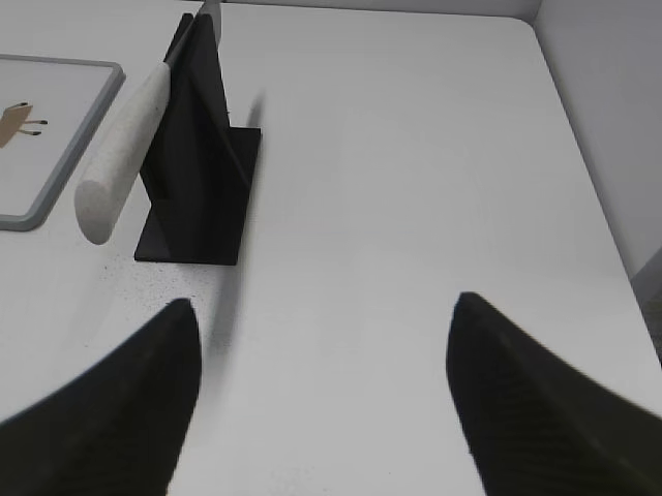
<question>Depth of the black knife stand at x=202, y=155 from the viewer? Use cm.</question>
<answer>The black knife stand at x=202, y=155 sits about 38.5cm away.</answer>
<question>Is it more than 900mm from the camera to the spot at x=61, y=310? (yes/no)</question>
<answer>No</answer>
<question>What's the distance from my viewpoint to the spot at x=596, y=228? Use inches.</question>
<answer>Somewhere near 16.9in.</answer>
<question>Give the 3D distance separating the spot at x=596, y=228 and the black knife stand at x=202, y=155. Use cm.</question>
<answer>It comes to 32.7cm.</answer>
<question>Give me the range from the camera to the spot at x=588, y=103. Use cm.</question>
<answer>It's roughly 50.5cm from the lens.</answer>
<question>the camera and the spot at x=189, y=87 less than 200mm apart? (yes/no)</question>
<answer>No</answer>
